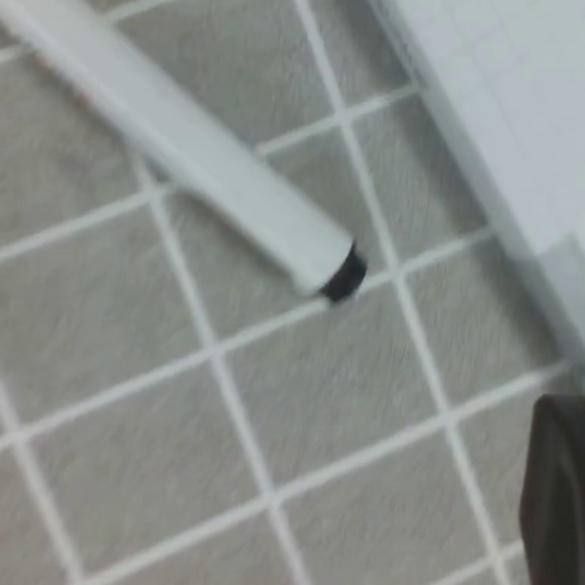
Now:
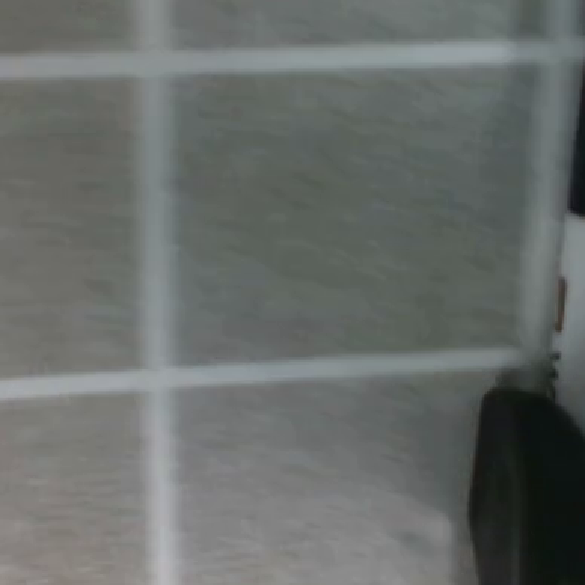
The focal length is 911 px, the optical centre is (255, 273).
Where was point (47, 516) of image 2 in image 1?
out of view
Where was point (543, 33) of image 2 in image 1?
out of view
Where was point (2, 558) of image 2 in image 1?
out of view
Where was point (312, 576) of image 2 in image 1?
[9, 207]
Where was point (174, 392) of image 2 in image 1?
out of view
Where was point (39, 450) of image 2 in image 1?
out of view
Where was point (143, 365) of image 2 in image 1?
out of view
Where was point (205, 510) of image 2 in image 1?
out of view
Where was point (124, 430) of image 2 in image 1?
out of view
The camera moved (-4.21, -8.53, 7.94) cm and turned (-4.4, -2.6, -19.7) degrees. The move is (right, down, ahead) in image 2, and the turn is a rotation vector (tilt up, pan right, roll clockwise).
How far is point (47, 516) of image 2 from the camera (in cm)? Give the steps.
In image 1: out of view, so can't triangulate
Estimated depth ~ 11.6 cm
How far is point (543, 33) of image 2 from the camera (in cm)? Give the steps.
In image 1: out of view, so can't triangulate
Estimated depth ~ 10.7 cm
